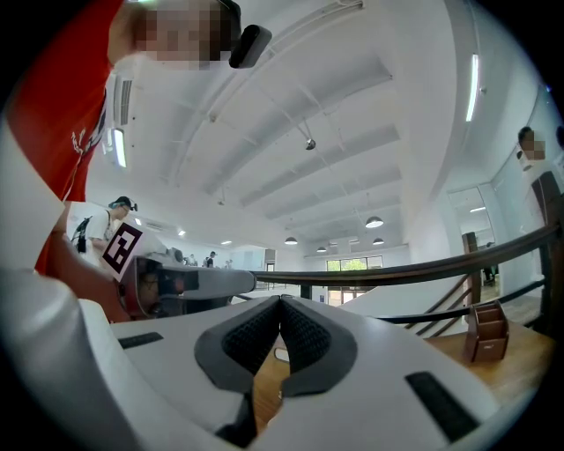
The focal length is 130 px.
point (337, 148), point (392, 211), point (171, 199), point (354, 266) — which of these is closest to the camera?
point (337, 148)

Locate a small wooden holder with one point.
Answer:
(486, 330)

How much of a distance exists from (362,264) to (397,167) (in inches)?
184.13

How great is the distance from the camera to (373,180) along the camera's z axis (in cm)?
360.7

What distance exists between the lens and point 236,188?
166.32 inches

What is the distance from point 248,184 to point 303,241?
3.83 m

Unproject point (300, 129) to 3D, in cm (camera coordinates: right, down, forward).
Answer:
(27.3, -155.7, 184.9)

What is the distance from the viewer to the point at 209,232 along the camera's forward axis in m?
4.36

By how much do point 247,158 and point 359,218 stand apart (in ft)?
15.39

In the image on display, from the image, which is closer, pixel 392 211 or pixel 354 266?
pixel 392 211

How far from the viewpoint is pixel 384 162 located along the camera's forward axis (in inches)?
114.98

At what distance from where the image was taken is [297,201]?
4.93m

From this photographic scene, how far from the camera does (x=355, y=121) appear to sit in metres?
2.11

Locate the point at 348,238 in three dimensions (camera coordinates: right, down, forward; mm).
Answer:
(3176, 583, 6073)

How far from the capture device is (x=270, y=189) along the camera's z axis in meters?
4.22

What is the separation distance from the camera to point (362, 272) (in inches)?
19.87

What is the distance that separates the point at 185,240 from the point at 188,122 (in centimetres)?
401.6

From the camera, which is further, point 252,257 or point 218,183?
point 252,257
